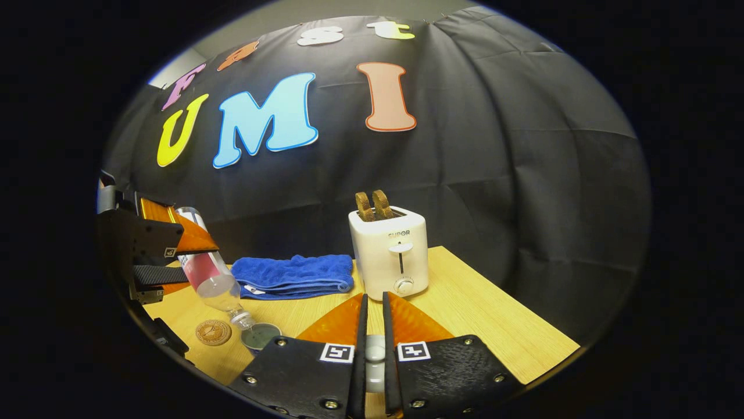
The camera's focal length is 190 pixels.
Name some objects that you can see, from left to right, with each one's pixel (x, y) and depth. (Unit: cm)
blue letter: [286, 104]; 40.8 cm
blue towel: [299, 277]; 37.4 cm
orange letter: [389, 113]; 47.0 cm
white toaster: [391, 255]; 28.3 cm

